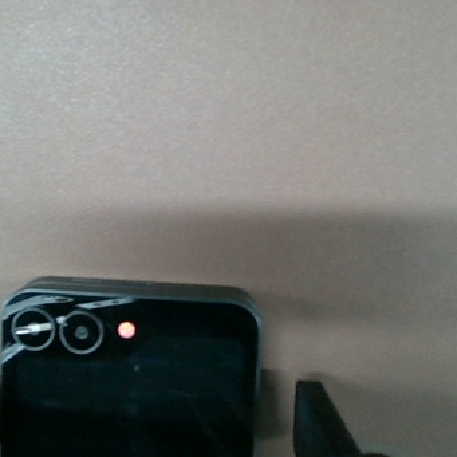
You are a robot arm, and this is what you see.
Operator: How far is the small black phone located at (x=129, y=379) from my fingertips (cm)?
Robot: I estimate 2.9 cm.
